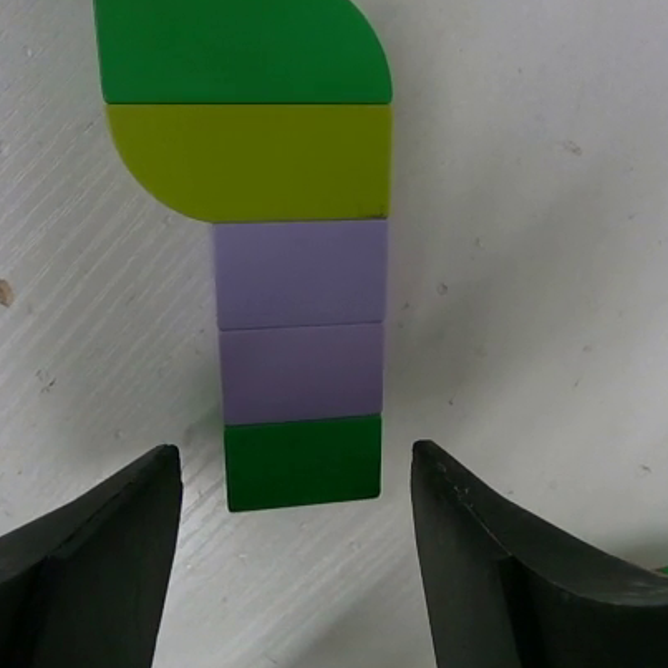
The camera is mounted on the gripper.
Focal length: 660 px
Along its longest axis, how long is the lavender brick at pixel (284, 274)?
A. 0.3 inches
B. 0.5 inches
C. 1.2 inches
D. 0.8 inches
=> C
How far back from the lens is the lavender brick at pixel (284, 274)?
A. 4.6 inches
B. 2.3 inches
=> A
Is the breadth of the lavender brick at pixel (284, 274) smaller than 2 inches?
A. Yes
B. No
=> A
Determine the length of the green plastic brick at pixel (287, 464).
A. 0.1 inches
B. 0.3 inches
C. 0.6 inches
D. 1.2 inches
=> D
